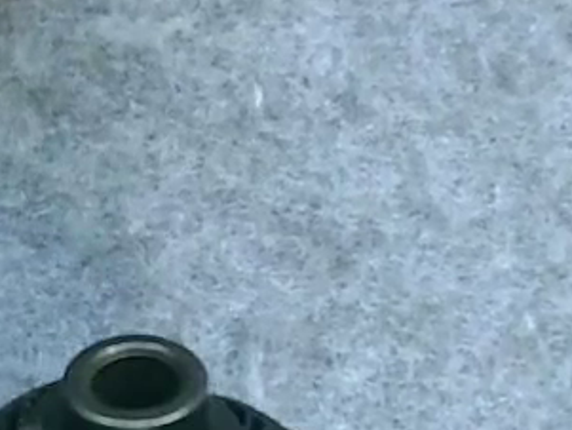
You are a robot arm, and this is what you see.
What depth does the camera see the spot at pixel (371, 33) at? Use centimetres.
~15.9 cm
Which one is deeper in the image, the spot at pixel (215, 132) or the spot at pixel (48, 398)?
the spot at pixel (215, 132)
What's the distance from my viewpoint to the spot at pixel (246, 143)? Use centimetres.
~15.7 cm
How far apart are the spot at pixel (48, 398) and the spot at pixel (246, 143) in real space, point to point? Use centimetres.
~6.1 cm
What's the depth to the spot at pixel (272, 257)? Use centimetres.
~15.7 cm
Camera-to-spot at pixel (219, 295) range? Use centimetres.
~15.6 cm
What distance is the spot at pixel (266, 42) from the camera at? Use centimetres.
~15.8 cm
